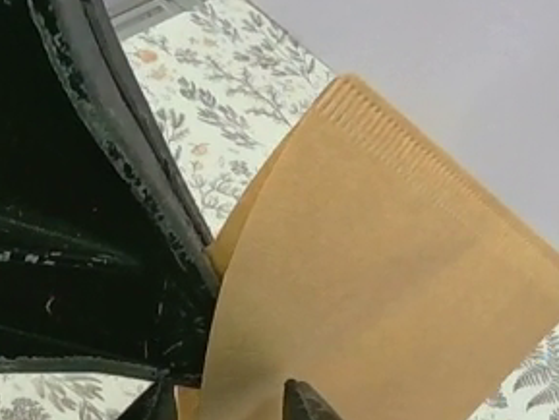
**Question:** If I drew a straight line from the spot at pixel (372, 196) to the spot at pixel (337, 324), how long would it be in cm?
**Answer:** 2.7 centimetres

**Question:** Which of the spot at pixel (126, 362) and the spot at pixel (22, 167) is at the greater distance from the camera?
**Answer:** the spot at pixel (126, 362)

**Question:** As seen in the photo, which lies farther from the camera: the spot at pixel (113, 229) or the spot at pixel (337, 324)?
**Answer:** the spot at pixel (337, 324)

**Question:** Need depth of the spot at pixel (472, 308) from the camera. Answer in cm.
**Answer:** 15.2 centimetres

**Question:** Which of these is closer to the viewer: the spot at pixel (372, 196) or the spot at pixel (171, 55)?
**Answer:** the spot at pixel (372, 196)

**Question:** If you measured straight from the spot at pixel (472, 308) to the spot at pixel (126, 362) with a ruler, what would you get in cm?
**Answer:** 6.9 centimetres

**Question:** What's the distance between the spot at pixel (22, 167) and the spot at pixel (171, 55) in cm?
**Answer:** 68.3 centimetres

